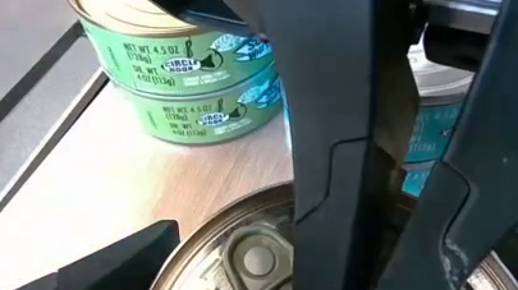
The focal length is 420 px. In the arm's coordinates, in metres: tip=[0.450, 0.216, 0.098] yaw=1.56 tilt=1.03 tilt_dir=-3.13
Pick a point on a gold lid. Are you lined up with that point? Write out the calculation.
Gold lid: at (106, 1)
Where the gripper would land, going straight down: (337, 237)
Offset right in the image ≈ -0.078 m
Offset up in the image ≈ 0.081 m
Image right, in the arm's axes = (cos(yaw), sin(yaw)) = (cos(1.56), sin(1.56)) = (0.011, 1.000)
Image up, in the arm's axes = (-sin(yaw), cos(yaw)) = (-1.000, 0.011)
Move = offset right * image right + offset up * image up = -0.078 * (0.011, 1.000) + 0.081 * (-1.000, 0.011) = (-0.082, -0.077) m
Target = tip + move = (0.450, 0.216) + (-0.082, -0.077) = (0.368, 0.139) m
Distance to move = sqrt((-0.082)^2 + (-0.077)^2) = 0.112 m
Lined up (within 0.02 m)? 0.112 >= 0.02, so no
